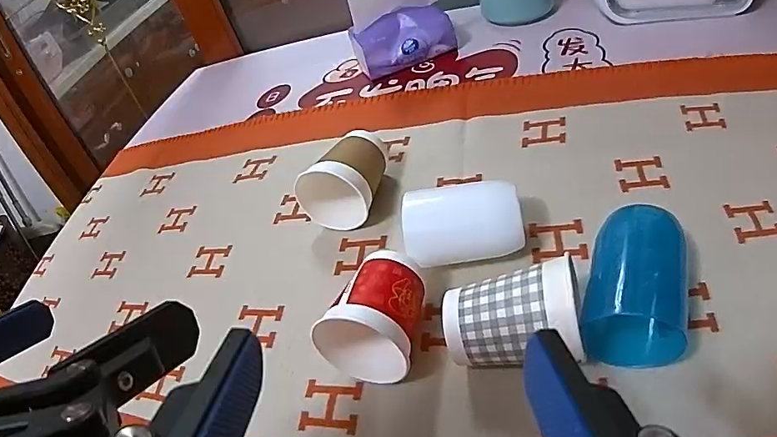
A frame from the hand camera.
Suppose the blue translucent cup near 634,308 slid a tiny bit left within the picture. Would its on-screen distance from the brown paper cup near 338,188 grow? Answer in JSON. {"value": "no"}
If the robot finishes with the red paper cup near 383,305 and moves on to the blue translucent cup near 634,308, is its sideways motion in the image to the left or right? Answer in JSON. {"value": "right"}
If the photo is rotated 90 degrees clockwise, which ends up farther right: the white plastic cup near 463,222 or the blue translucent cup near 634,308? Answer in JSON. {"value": "the white plastic cup"}
